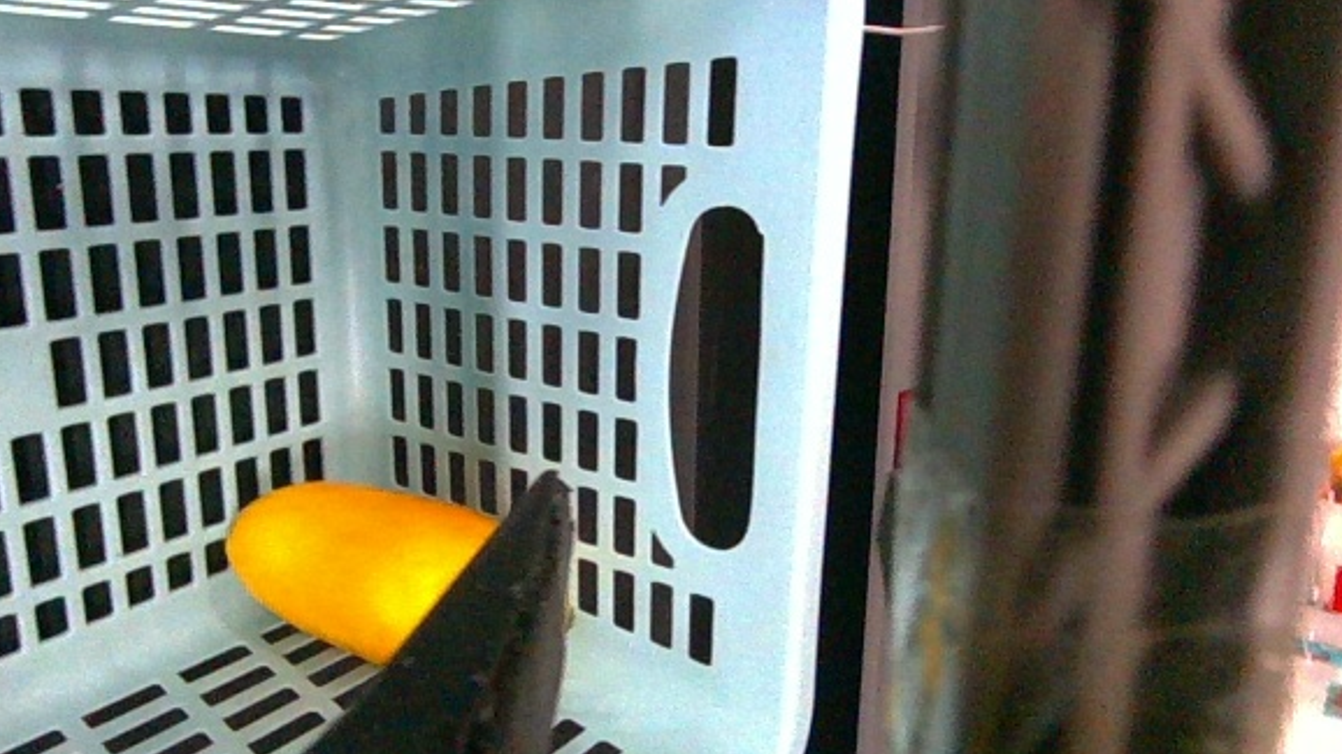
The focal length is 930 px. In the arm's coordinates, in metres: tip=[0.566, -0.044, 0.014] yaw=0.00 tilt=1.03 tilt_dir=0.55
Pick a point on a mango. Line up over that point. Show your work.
Mango: pixel (347, 557)
Going straight down, the gripper lands: left of the image
Gap right in the image ≈ 0.105 m
Gap up in the image ≈ -0.072 m
Image right, in the arm's axes = (cos(yaw), sin(yaw)) = (cos(0.00), sin(0.00)) = (1.000, 0.000)
Image up, in the arm's axes = (-sin(yaw), cos(yaw)) = (0.000, 1.000)
Move = gap right × image right + gap up × image up = 0.105 × (1.000, 0.000) + (-0.072) × (0.000, 1.000) = (0.105, -0.072) m
Goal = tip + move = (0.566, -0.044) + (0.105, -0.072) = (0.671, -0.116) m
Length of the move = √(0.105² + (-0.072)²) = 0.127 m
Lined up before moving (within 0.02 m)? 0.127 ≥ 0.02, so no
